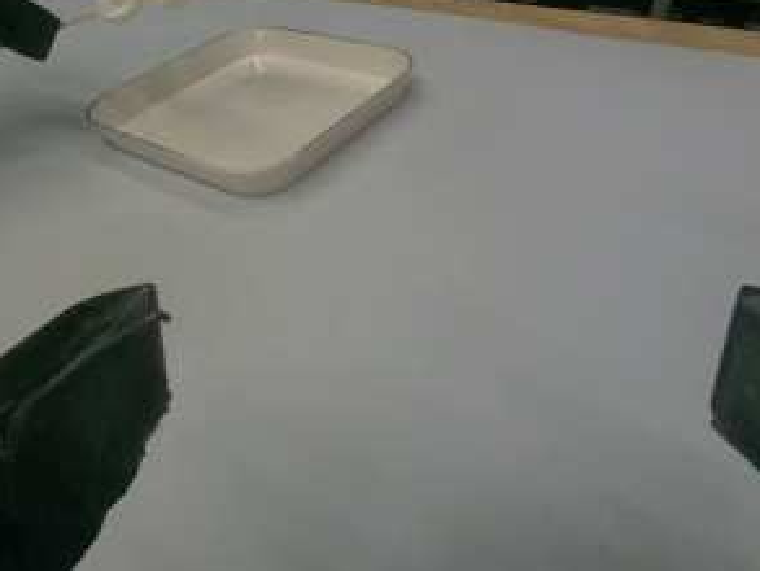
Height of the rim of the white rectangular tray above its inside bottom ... 1.7 centimeters
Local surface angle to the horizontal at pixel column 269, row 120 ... 1°
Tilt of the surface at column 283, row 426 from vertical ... 90°
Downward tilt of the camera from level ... 44°
